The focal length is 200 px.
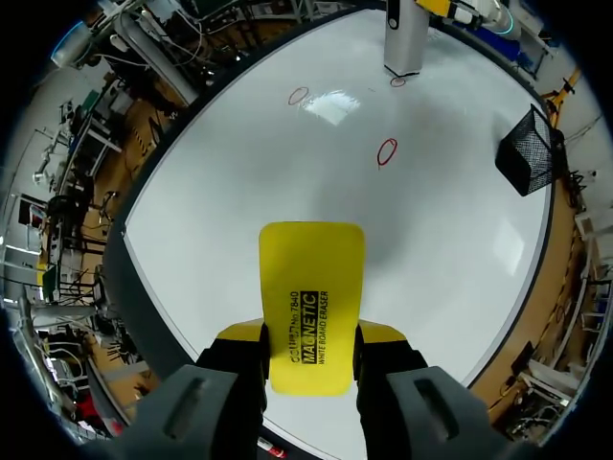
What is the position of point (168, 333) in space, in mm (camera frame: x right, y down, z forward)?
(-215, 149, 219)

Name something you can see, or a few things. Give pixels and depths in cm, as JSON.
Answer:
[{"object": "eraser", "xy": [311, 307], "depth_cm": 8.9}]

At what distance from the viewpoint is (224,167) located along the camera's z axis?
0.242m

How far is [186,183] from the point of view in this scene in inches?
9.90

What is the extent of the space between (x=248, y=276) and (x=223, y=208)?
8.9 cm

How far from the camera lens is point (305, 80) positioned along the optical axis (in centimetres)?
24.8

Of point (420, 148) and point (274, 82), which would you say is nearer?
point (420, 148)

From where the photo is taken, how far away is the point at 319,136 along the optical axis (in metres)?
0.225

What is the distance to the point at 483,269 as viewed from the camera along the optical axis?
16.6 centimetres

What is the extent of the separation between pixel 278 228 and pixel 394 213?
0.484ft

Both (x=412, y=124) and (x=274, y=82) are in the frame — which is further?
(x=274, y=82)

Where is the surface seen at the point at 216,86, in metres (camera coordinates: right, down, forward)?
(-0.189, -0.295, 0.290)

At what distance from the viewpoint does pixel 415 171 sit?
19.8 cm

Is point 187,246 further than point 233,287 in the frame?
Yes

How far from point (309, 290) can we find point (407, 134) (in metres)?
0.224

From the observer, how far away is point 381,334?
0.269 feet

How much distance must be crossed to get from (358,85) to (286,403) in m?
0.434

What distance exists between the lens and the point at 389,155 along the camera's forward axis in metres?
0.206
